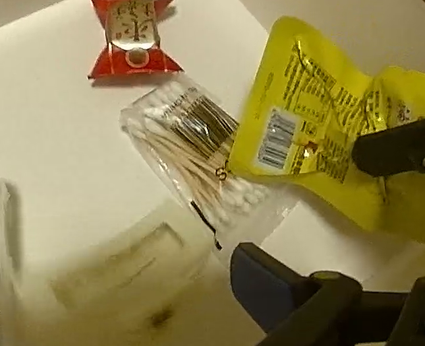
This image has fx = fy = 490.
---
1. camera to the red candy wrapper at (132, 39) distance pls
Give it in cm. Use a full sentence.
The camera is separated from the red candy wrapper at (132, 39) by 25.3cm.
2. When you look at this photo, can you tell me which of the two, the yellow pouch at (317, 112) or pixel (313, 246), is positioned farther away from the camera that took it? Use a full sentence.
From the camera's viewpoint, the farther of the yellow pouch at (317, 112) and pixel (313, 246) is pixel (313, 246).
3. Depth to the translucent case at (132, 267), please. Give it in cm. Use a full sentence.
From where the picture was taken, the translucent case at (132, 267) is about 23.1cm away.
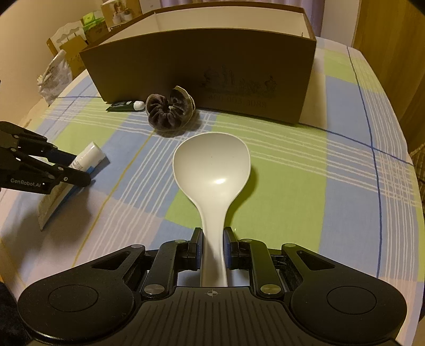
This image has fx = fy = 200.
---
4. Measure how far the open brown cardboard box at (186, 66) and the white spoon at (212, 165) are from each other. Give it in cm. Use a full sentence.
The real-world distance between the open brown cardboard box at (186, 66) and the white spoon at (212, 165) is approximately 13.3cm.
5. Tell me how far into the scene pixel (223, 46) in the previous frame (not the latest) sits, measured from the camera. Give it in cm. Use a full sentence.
The distance from the camera to pixel (223, 46) in the previous frame (not the latest) is 29.8cm.
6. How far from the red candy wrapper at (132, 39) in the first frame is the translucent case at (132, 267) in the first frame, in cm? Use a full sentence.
The segment joining the translucent case at (132, 267) in the first frame and the red candy wrapper at (132, 39) in the first frame has a length of 11.8cm.
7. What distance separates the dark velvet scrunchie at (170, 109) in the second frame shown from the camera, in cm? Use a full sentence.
The range from the camera to the dark velvet scrunchie at (170, 109) in the second frame shown is 22.9cm.
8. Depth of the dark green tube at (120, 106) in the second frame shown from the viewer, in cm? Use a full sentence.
The dark green tube at (120, 106) in the second frame shown appears at a camera distance of 28.5cm.
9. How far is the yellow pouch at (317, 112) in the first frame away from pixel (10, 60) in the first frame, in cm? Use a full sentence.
The yellow pouch at (317, 112) in the first frame and pixel (10, 60) in the first frame sit about 17.1cm from each other.
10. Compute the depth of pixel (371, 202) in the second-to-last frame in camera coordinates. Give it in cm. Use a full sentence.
In camera coordinates, pixel (371, 202) in the second-to-last frame has a depth of 20.9cm.
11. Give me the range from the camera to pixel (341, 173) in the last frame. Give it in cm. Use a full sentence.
Looking through the camera, pixel (341, 173) in the last frame is about 19.0cm away.
